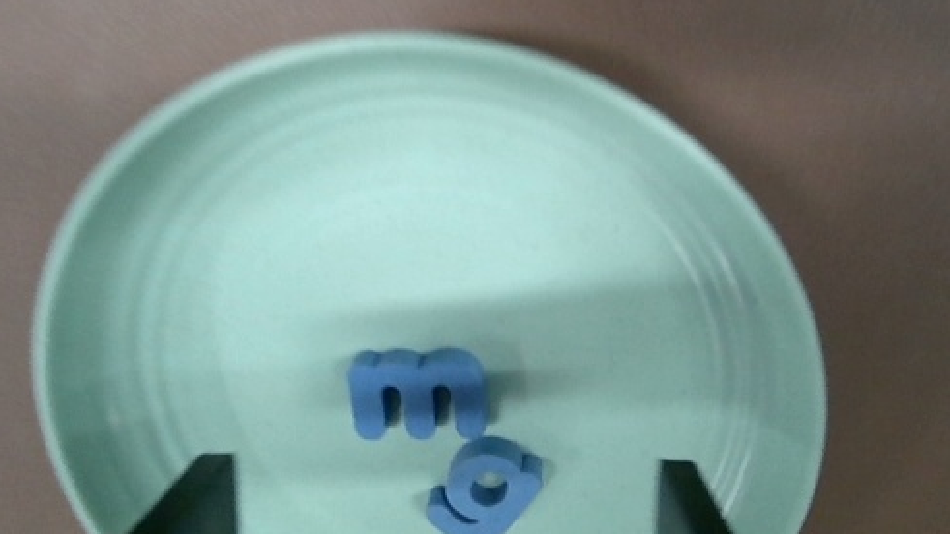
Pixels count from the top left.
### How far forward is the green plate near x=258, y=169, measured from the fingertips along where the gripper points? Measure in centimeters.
3.3 cm

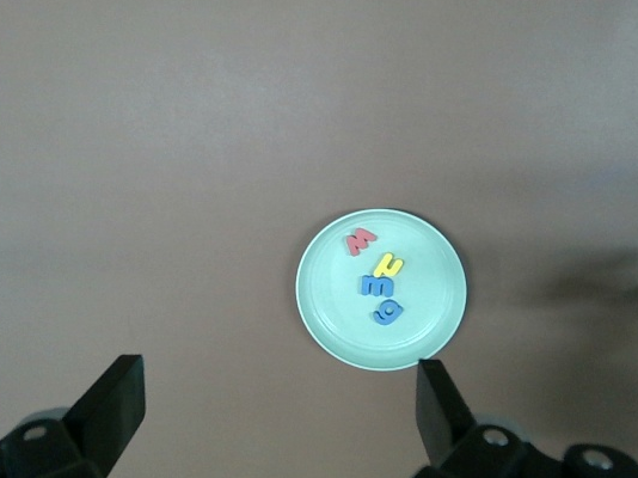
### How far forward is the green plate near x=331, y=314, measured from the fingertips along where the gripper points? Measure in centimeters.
40.9 cm

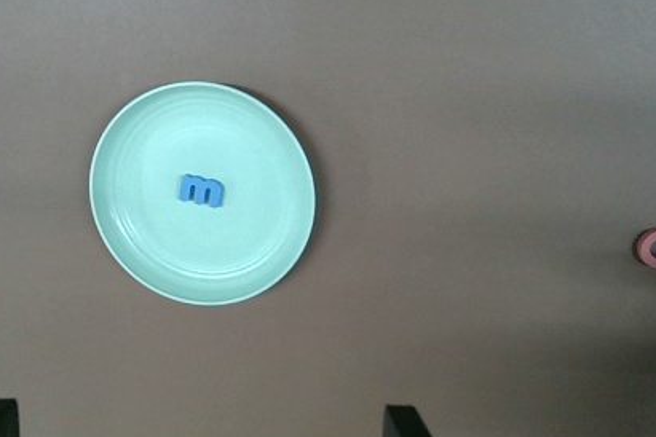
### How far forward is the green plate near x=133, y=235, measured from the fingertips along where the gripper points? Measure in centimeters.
40.9 cm

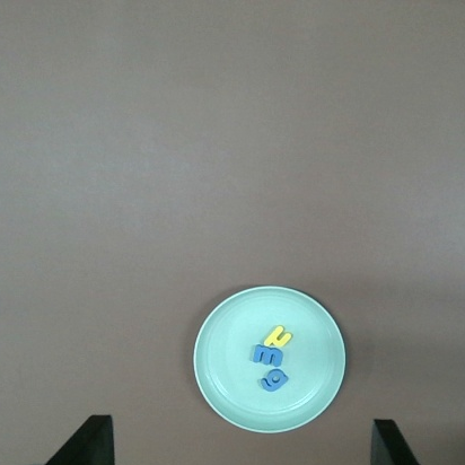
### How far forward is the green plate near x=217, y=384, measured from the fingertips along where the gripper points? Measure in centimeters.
42.0 cm

